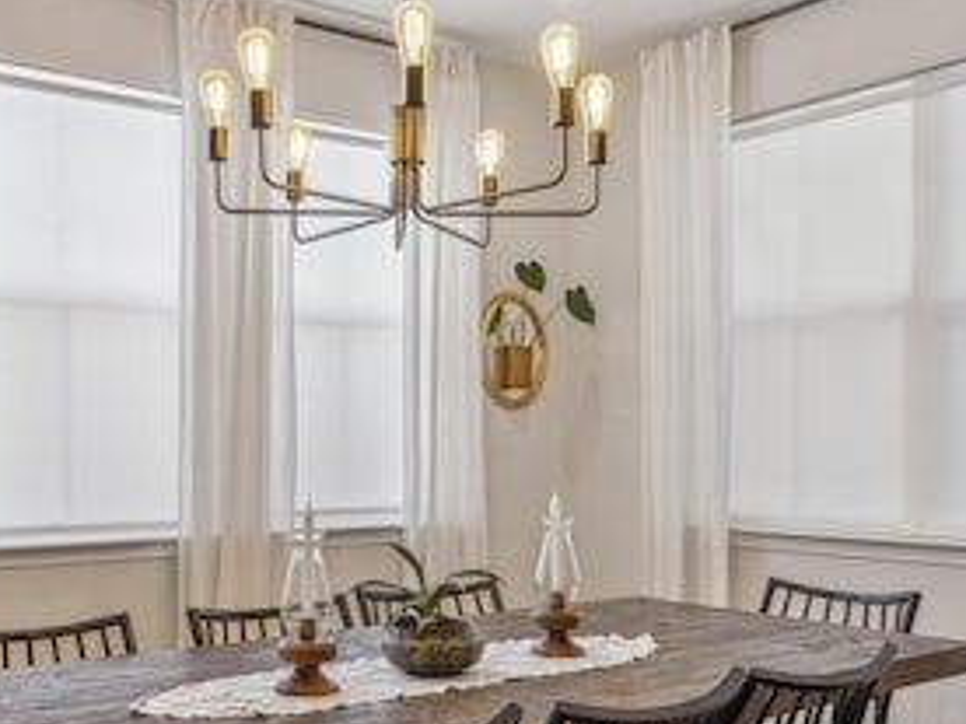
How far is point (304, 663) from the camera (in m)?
2.37
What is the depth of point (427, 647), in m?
2.49
